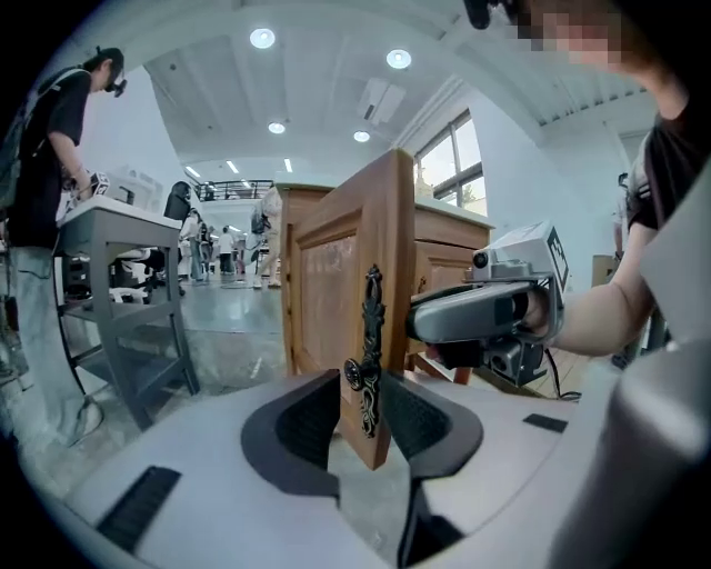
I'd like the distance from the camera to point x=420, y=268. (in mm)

376 mm.

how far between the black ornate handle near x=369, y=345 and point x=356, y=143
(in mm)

7342 mm.

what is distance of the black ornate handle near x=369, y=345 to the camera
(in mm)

112 mm.

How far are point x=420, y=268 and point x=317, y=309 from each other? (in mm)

277 mm.

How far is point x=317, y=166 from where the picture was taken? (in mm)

5661 mm.

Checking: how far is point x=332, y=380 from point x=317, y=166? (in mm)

7507 mm.

